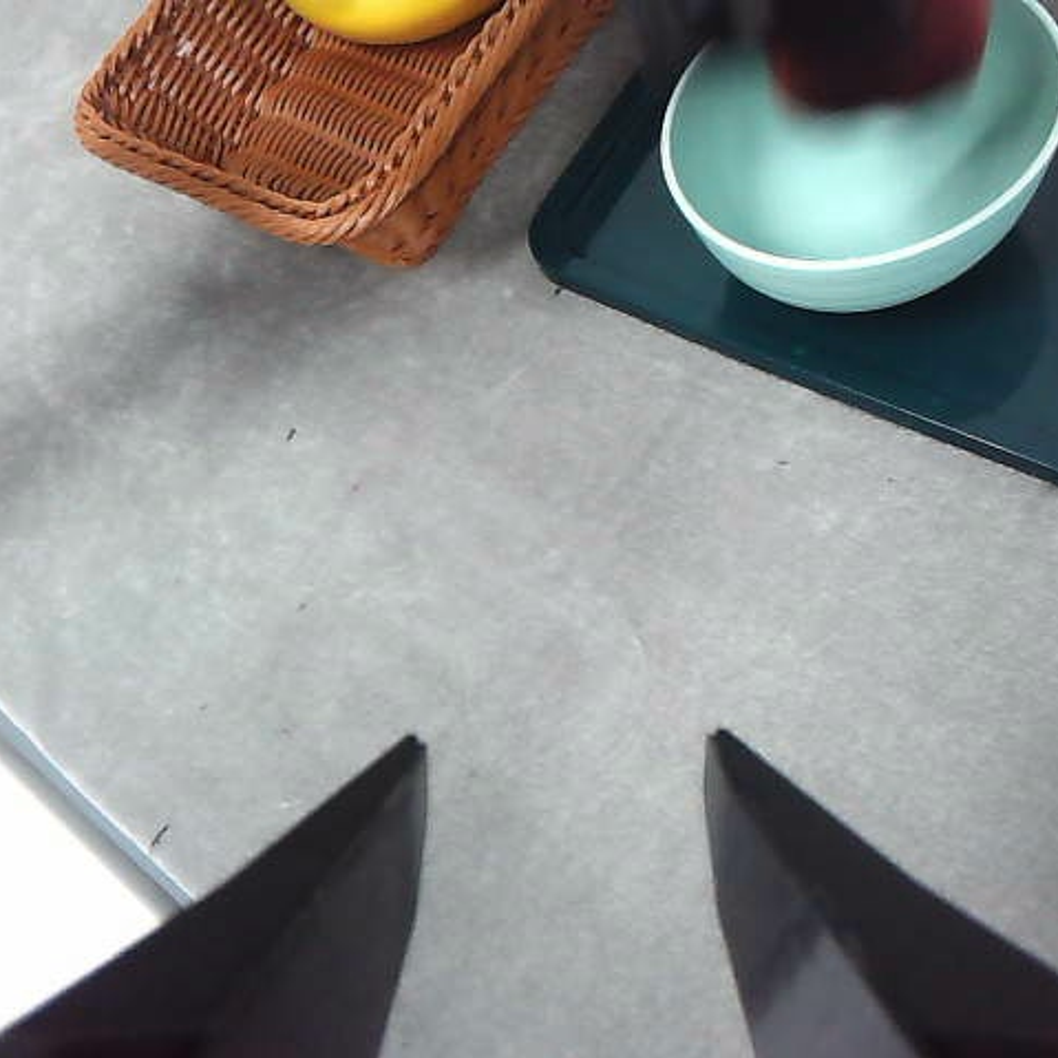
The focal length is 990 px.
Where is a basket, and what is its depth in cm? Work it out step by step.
Location: (310, 133)
Opposite edges: (78, 132), (513, 132)
Size in the image = 513 - 78 = 435 px
Real size ≈ 18.5 cm
Depth = focal length · real size / size in the image = 990 · 18.5 / 435 = 42.1 cm
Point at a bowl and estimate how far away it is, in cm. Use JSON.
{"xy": [849, 210], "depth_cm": 35.3}
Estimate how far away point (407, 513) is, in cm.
36.9
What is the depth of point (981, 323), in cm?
32.4
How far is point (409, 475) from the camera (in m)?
0.376
